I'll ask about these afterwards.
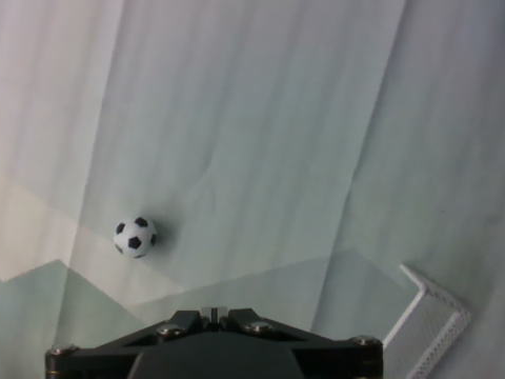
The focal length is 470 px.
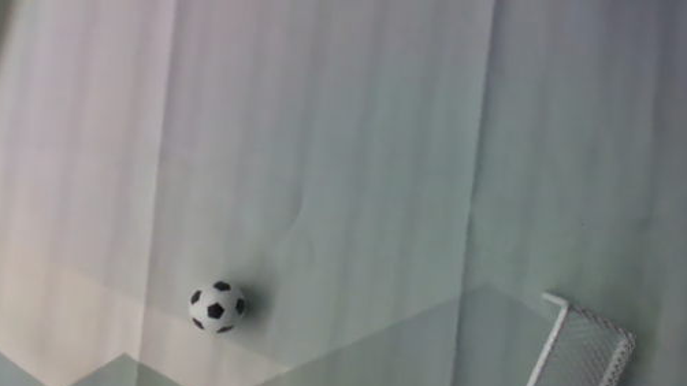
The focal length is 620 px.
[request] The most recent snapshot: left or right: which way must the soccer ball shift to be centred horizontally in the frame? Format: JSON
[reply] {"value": "right"}
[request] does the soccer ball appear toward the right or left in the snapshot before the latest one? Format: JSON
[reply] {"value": "left"}
